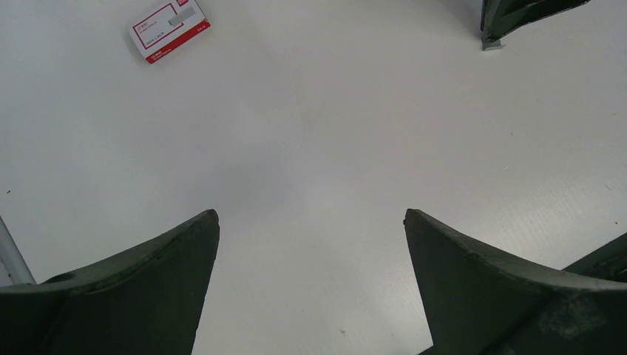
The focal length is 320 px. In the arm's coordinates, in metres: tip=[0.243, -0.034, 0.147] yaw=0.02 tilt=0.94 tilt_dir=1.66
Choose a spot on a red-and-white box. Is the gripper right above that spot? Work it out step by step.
Red-and-white box: at (166, 27)
Going straight down, the gripper lands at: (327, 208)
Gap right in the image ~ -0.146 m
Gap up in the image ~ 0.166 m
Image right, in the arm's axes = (cos(yaw), sin(yaw)) = (cos(0.02), sin(0.02)) = (1.000, 0.020)
Image up, in the arm's axes = (-sin(yaw), cos(yaw)) = (-0.020, 1.000)
Move = gap right * image right + gap up * image up = -0.146 * (1.000, 0.020) + 0.166 * (-0.020, 1.000) = (-0.149, 0.163) m
Target = tip + move = (0.243, -0.034) + (-0.149, 0.163) = (0.094, 0.129) m
Length of the move = sqrt((-0.149)**2 + 0.163**2) = 0.221 m
Lined up (within 0.02 m)? 0.221 >= 0.02, so no
